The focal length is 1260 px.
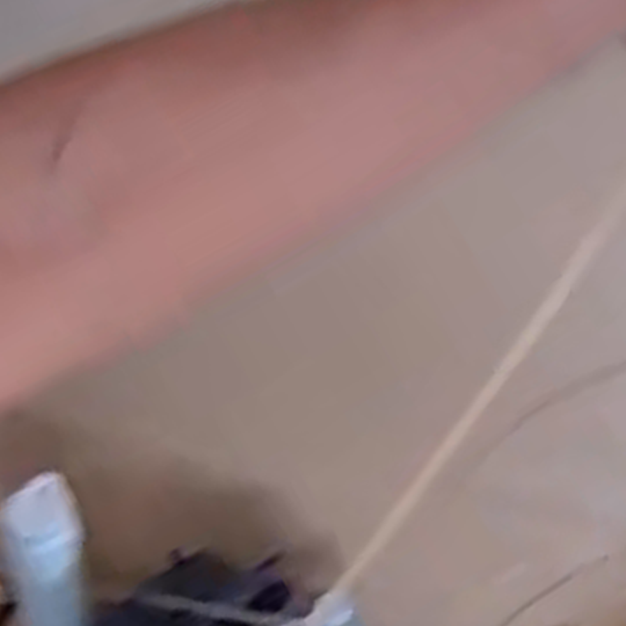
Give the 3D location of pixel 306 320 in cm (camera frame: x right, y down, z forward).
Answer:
(-0.5, 0.7, 121.5)

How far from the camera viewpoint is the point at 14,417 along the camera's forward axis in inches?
49.27

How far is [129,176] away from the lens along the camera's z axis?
1.126 feet

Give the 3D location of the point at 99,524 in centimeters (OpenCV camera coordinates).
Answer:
(-20.5, 20.4, 127.4)

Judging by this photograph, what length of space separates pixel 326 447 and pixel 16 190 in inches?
37.16

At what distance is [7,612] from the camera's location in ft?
4.515

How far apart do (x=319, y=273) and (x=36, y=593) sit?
1.318 ft

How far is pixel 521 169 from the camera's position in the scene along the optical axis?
3.635ft

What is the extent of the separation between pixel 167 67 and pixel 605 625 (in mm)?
924

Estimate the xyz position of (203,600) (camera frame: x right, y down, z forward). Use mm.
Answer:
(-94, 249, 1138)

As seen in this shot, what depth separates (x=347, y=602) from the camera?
1.147 meters

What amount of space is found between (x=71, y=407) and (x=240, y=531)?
0.204m

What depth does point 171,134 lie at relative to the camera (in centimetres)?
34.9

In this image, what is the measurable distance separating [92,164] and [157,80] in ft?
0.106

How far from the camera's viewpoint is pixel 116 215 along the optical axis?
34.2 cm

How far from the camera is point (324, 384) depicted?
4.049 feet

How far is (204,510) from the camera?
1.273 meters

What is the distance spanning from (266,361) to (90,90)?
2.948 feet
